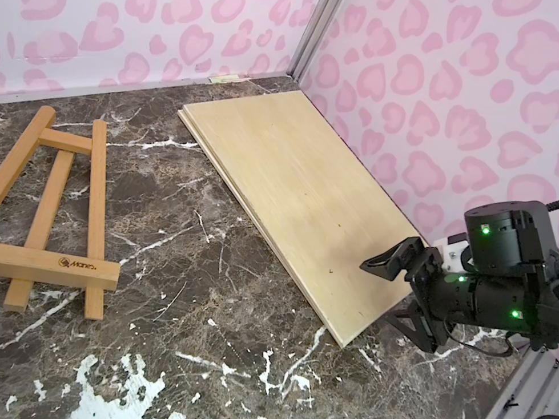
farther one between the spot at pixel <360, 201> and the spot at pixel <72, 344> - The spot at pixel <360, 201>.
3D distance between the spot at pixel <72, 344> and the spot at pixel <360, 201> - 0.52 m.
proximity winner the spot at pixel <448, 22> vs the spot at pixel <367, 86> - The spot at pixel <448, 22>.
closer: the spot at pixel <395, 149> or the spot at pixel <312, 291> - The spot at pixel <312, 291>.
